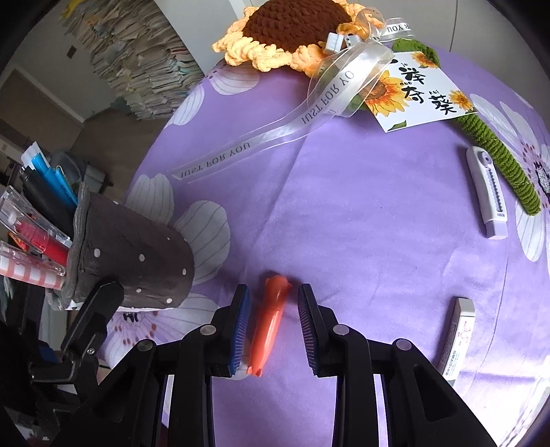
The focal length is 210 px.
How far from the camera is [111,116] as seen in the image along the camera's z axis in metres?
1.500

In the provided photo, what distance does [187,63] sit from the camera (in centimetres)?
61.4

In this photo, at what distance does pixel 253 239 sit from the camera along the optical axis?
0.470 feet

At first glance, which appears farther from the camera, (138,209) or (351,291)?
(138,209)

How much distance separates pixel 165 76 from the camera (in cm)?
70.8

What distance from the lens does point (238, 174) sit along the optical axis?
16.2cm

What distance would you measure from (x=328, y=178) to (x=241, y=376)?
150 millimetres

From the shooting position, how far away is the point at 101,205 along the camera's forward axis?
0.271 feet

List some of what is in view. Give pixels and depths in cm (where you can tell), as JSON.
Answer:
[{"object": "crocheted sunflower", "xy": [295, 31]}, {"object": "white eraser", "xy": [457, 340]}, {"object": "ribbon", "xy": [275, 134], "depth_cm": 16.4}, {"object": "orange pen", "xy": [268, 326], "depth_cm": 11.8}, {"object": "card", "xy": [422, 92], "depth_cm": 10.9}, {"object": "white utility knife", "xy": [487, 192]}]

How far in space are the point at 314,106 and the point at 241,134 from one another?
69 millimetres

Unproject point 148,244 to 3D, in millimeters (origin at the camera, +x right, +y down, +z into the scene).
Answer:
(-72, 5, 108)

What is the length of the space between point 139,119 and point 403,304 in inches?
71.57

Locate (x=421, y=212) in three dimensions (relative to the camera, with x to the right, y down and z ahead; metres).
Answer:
(0.101, -0.015, 0.118)

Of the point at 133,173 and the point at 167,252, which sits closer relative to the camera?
the point at 167,252

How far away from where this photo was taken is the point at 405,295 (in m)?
0.108

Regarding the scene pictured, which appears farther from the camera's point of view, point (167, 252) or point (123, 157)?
point (123, 157)

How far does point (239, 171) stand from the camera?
162mm

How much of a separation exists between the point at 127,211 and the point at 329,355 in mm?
126
